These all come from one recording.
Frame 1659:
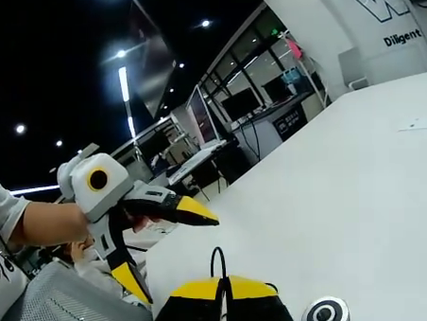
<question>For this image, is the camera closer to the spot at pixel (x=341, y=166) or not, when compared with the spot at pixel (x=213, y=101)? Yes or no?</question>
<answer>Yes.</answer>
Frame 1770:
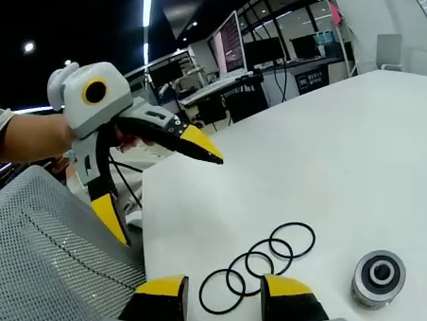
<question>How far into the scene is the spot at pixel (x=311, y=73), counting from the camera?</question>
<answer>1.82 meters.</answer>
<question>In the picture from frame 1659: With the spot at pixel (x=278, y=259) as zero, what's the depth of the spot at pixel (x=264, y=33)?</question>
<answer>2.91 meters.</answer>
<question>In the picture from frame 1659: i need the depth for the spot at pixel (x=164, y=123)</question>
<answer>5.22 meters.</answer>
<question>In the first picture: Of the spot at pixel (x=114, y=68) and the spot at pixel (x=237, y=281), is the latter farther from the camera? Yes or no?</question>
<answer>No.</answer>
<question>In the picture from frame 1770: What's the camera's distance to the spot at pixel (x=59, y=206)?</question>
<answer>0.19 meters.</answer>
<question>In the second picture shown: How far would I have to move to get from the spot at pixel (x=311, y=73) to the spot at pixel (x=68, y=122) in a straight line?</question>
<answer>2.22 meters.</answer>
